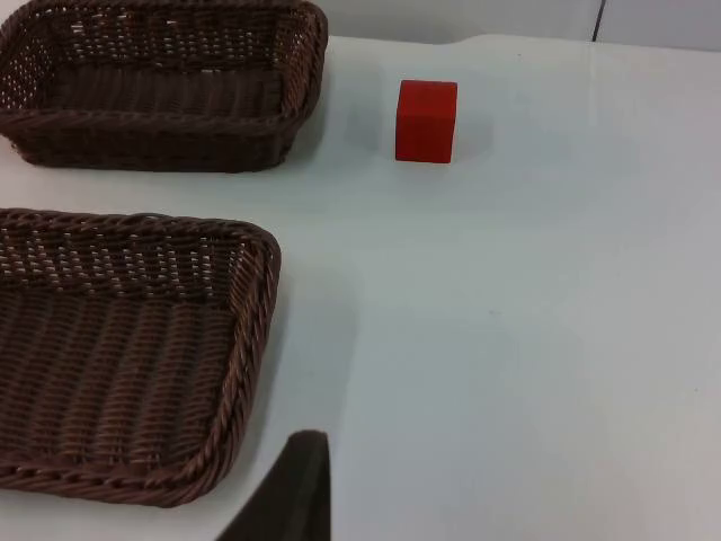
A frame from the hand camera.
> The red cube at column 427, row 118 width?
0.048 m
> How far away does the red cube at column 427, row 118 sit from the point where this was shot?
0.563 m
